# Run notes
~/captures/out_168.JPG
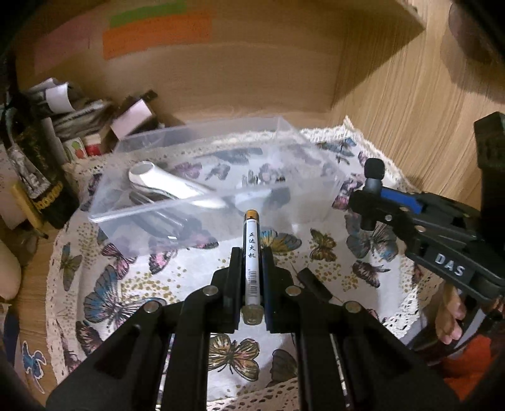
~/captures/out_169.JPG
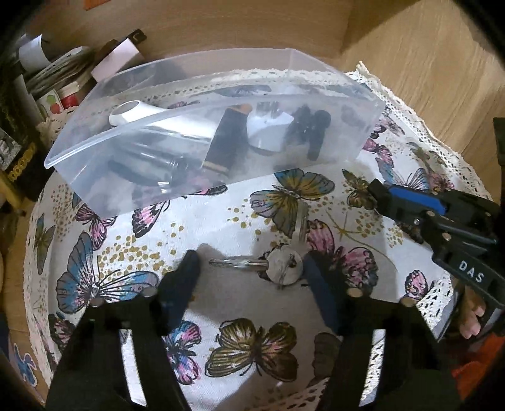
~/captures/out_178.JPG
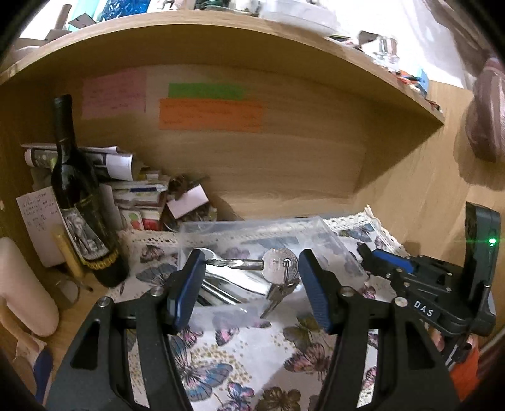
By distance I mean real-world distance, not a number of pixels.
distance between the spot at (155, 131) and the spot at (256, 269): 33.2 centimetres
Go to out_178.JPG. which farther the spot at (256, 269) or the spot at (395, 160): The spot at (395, 160)
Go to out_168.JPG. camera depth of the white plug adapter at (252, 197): 17.3 centimetres
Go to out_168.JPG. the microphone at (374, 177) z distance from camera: 13.4 centimetres
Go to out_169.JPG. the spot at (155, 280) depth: 10.9 centimetres
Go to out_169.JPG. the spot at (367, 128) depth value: 14.9 centimetres
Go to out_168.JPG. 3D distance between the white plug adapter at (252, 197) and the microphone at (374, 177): 10.7 centimetres
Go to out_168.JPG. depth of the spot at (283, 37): 29.0 centimetres
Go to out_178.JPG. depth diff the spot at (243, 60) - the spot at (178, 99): -6.3 centimetres
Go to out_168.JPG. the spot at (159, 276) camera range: 17.2 centimetres
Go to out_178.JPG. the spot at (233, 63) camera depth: 26.7 centimetres
